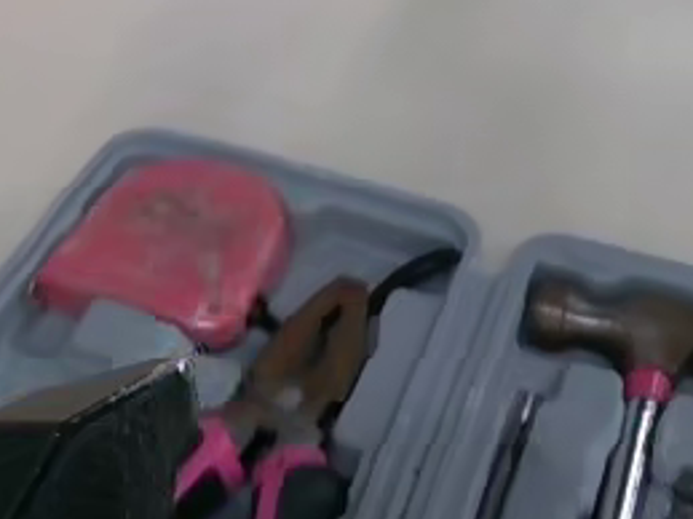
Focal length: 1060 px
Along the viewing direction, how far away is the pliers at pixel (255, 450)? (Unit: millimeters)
approx. 263 mm
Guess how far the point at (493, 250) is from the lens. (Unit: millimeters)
approx. 322 mm
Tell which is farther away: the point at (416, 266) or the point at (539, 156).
the point at (539, 156)
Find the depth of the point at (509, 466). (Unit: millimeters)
approx. 255 mm
